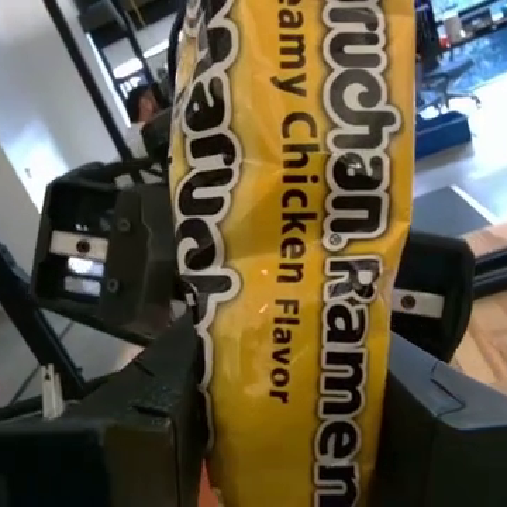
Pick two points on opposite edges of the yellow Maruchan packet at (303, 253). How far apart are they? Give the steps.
Physical size ≈ 3.6 cm
Edge pixels: (178, 253), (400, 253)
Apparent size = 400 - 178 = 222 px
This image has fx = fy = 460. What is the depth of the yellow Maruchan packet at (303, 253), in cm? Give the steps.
Depth = focal length · physical size / apparent size = 460 · 3.6 / 222 = 7.5 cm
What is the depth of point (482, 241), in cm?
76.4
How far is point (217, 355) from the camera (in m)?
0.076
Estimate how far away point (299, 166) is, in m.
0.071
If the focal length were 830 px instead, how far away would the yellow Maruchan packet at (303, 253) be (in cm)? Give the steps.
Depth = focal length · physical size / apparent size = 830 · 3.6 / 222 = 13.5 cm
